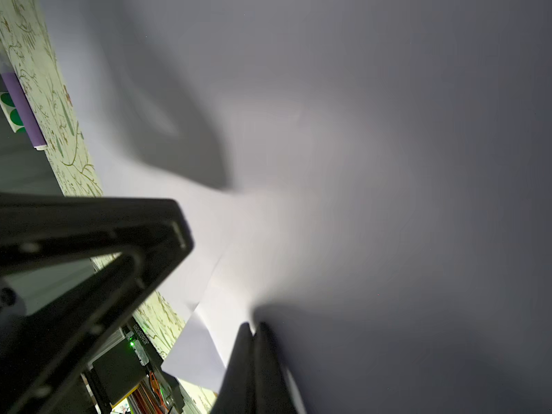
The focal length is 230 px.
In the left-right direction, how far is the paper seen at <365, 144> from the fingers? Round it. Probably 2 centimeters right.
